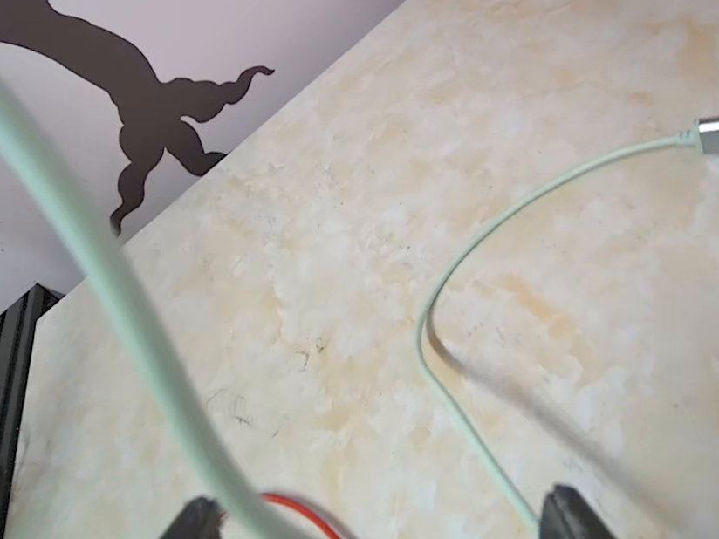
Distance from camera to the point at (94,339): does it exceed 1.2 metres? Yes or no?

No

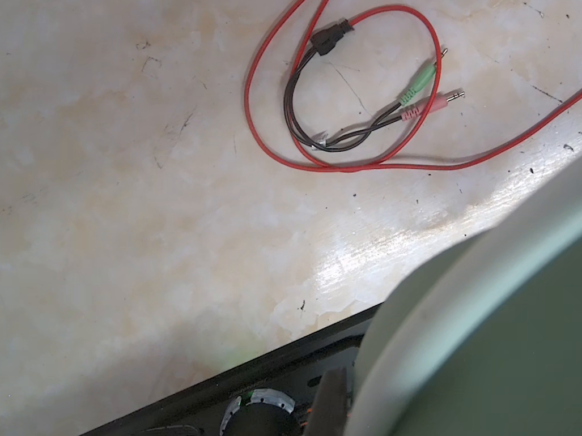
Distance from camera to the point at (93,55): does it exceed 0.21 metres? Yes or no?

Yes

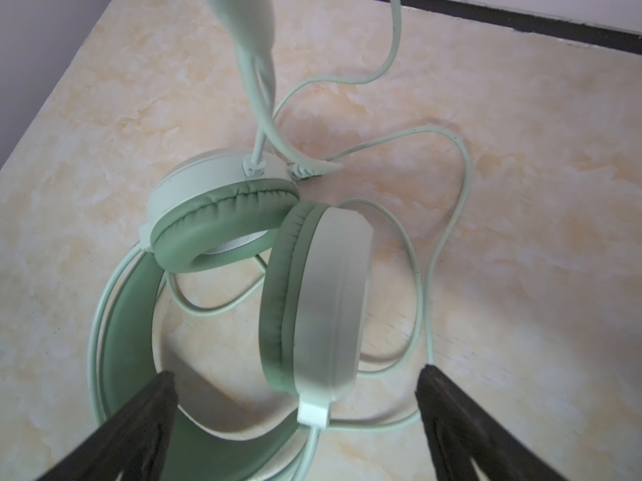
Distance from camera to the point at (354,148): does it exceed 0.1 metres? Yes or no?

Yes

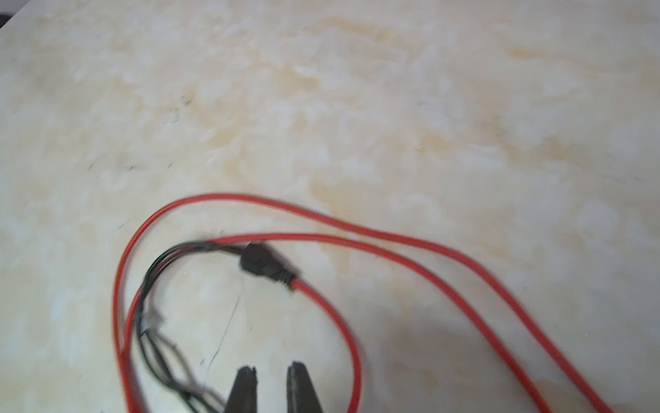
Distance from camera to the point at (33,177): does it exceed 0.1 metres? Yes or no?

Yes

